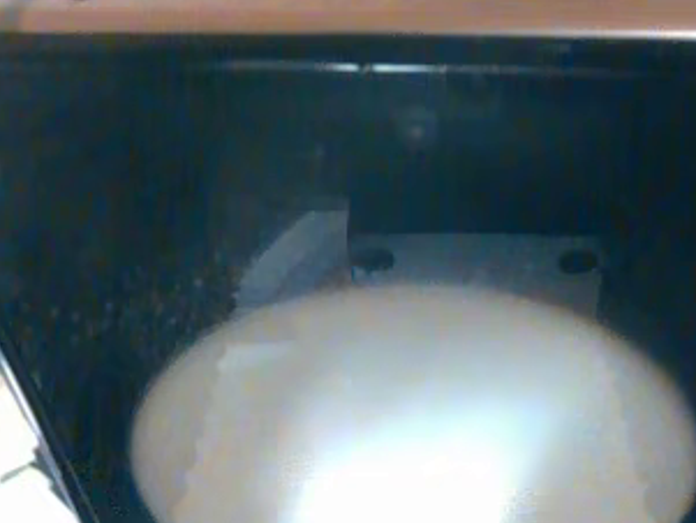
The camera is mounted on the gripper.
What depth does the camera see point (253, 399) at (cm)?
The range from the camera to point (253, 399) is 7.3 centimetres.
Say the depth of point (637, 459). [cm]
Measured from the camera, point (637, 459) is 7.2 centimetres away.
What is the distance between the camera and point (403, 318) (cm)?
From the viewpoint of this photo, point (403, 318) is 6.6 centimetres away.
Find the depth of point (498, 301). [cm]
Along the camera's viewing axis, point (498, 301) is 6.5 centimetres out.
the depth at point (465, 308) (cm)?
In this image, the depth of point (465, 308) is roughly 6.5 centimetres.
